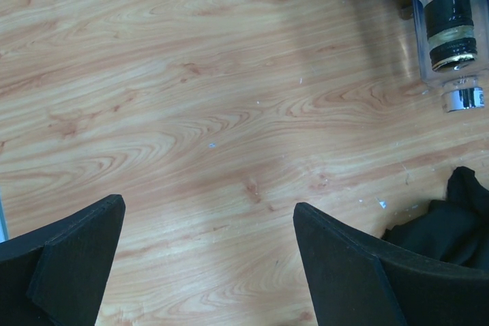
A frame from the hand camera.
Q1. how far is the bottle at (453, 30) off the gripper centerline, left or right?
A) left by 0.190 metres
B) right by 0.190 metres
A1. B

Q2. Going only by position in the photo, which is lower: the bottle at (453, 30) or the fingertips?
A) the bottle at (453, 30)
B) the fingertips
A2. B

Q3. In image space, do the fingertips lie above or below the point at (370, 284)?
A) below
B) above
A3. B

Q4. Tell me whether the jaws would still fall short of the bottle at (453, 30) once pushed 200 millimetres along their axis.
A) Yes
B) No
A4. B

